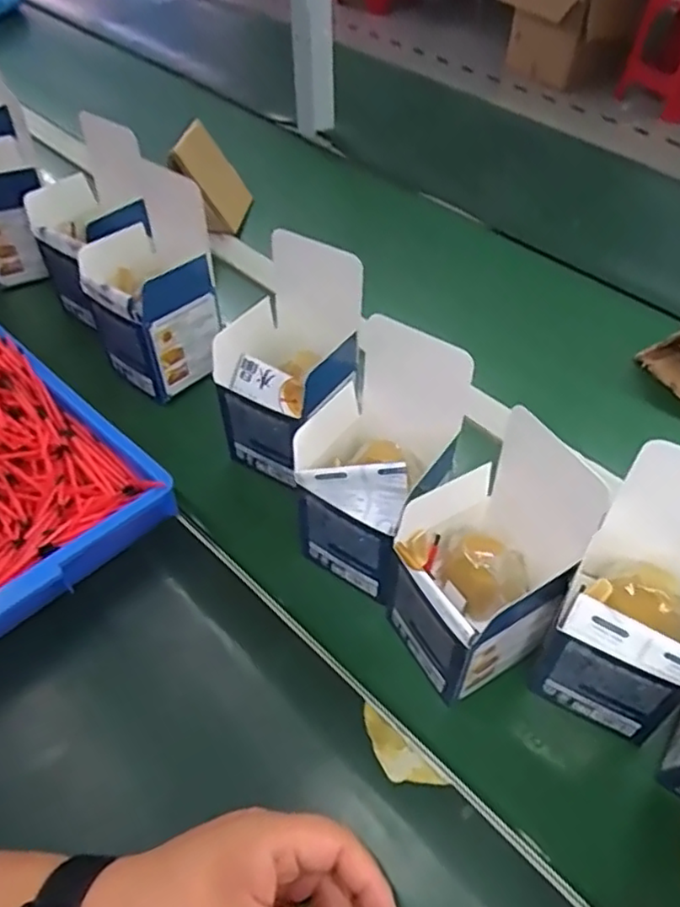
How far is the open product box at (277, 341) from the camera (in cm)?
54.1
